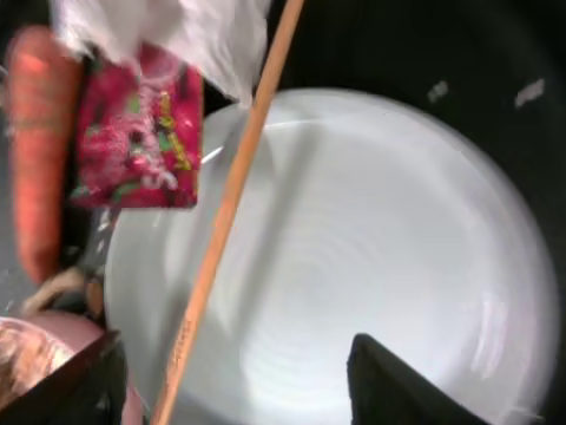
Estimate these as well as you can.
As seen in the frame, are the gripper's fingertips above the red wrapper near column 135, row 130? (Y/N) N.
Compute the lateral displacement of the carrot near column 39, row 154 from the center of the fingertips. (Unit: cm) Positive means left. 9.4
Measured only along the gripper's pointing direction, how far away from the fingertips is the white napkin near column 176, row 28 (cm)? 10.4
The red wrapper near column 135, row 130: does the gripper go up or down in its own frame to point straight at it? up
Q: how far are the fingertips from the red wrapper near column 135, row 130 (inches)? 4.4
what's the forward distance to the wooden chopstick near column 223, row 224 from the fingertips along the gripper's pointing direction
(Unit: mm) 76
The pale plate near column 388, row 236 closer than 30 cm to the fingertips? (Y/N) Y.
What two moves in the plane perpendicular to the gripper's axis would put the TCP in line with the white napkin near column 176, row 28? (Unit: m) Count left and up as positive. 0.023, 0.074
